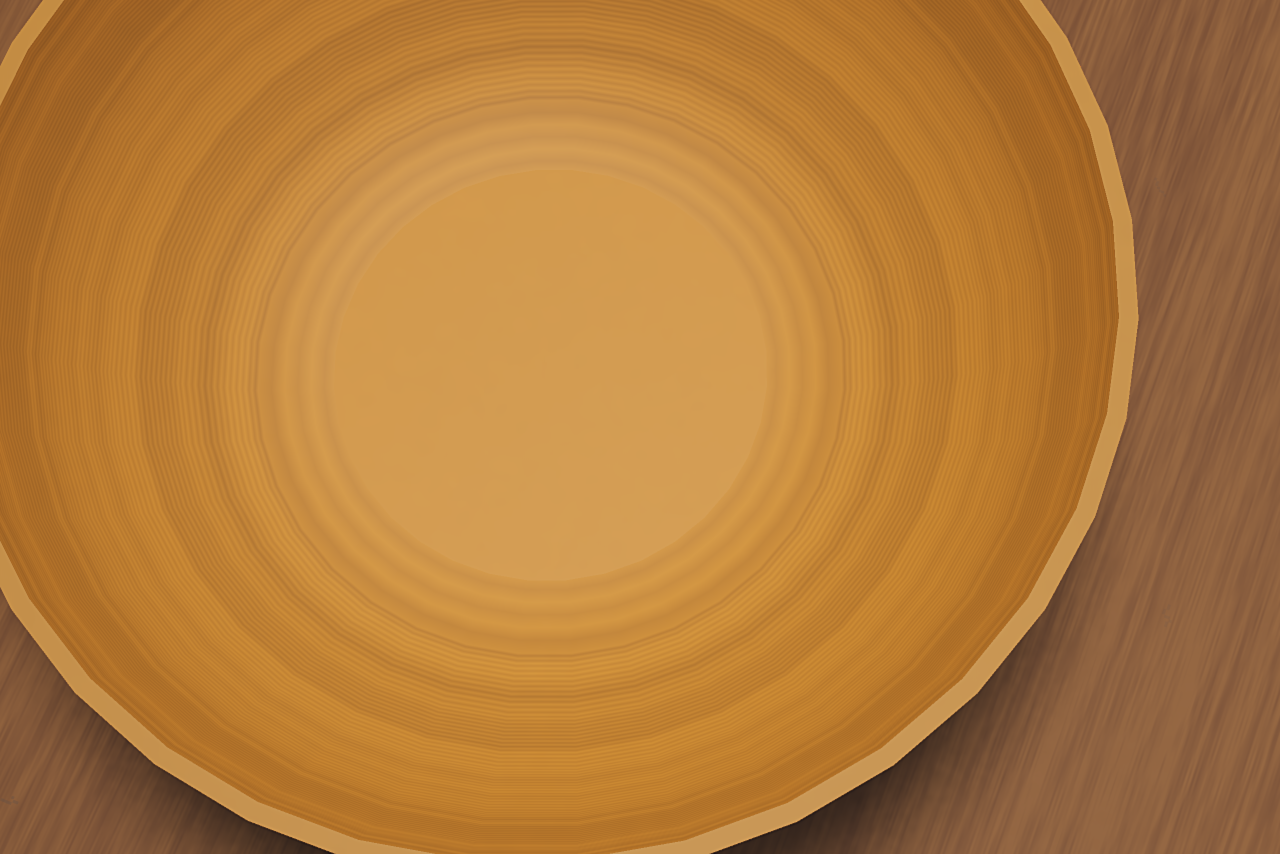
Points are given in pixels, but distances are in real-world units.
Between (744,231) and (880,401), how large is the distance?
4.1cm

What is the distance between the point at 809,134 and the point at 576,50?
0.046 meters

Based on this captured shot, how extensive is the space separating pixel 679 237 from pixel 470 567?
7.1 cm

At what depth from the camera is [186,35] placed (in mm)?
380

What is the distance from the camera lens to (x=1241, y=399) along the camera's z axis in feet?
1.280

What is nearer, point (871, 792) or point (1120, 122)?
point (871, 792)

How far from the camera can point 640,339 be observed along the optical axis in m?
0.391

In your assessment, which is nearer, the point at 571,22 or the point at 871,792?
the point at 871,792

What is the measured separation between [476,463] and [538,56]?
0.077 m

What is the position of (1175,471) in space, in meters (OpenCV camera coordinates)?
(0.094, 0.008, 0.386)

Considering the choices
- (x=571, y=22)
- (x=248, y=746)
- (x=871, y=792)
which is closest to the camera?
(x=248, y=746)

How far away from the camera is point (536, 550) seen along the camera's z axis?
1.247ft

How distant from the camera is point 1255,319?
15.53 inches

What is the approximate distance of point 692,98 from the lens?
400mm

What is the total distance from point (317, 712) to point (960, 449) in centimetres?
11.5

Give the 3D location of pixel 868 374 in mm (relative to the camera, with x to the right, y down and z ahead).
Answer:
(40, -9, 384)

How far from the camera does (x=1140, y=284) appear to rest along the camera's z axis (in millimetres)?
397

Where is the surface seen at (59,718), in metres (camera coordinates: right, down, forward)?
(-0.100, 0.050, 0.377)

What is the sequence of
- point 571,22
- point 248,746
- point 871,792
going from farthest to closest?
1. point 571,22
2. point 871,792
3. point 248,746

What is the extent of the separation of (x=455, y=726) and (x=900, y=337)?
0.335 feet

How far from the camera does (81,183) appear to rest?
0.372 m

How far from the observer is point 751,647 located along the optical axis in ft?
1.200

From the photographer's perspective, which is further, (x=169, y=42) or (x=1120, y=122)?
(x=1120, y=122)
